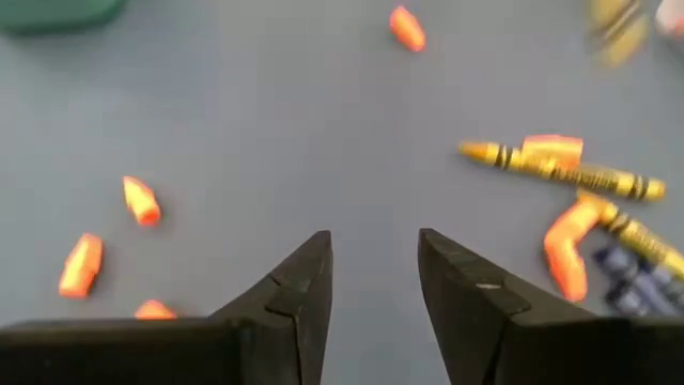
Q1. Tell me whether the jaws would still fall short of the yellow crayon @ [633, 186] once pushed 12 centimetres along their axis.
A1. No.

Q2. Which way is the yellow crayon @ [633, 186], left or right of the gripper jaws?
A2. Right.

